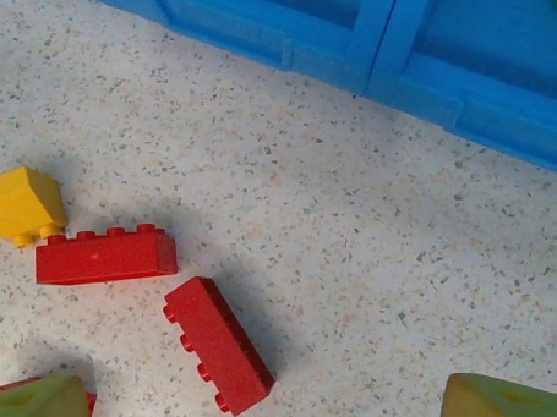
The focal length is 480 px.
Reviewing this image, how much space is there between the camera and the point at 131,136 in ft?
0.894

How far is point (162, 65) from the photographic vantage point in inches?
10.98

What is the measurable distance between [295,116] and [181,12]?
0.079 meters

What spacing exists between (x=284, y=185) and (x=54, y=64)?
6.30 inches

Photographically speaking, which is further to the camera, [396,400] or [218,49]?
[218,49]

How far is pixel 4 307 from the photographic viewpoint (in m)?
0.260

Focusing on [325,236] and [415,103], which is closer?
[415,103]

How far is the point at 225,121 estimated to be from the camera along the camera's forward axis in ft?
0.884

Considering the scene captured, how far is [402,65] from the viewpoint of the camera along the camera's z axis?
0.201m

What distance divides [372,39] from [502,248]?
0.125 metres

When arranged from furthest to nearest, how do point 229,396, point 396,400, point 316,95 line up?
1. point 316,95
2. point 396,400
3. point 229,396

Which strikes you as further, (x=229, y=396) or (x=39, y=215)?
(x=39, y=215)

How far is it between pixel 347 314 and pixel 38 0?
0.266m

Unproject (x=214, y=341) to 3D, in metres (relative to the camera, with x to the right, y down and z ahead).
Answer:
(-0.029, 0.061, 0.217)

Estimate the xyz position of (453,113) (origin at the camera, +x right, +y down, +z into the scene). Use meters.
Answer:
(0.076, -0.041, 0.212)

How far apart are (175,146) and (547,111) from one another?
0.595ft

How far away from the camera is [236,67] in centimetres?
27.5

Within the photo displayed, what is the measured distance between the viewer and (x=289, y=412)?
23.8 cm

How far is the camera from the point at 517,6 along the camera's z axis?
10.33 inches

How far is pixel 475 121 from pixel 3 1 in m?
0.289

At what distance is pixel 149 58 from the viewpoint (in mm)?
281

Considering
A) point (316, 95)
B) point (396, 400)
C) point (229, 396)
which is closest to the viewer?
point (229, 396)

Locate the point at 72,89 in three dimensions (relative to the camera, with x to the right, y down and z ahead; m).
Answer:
(-0.123, -0.071, 0.281)
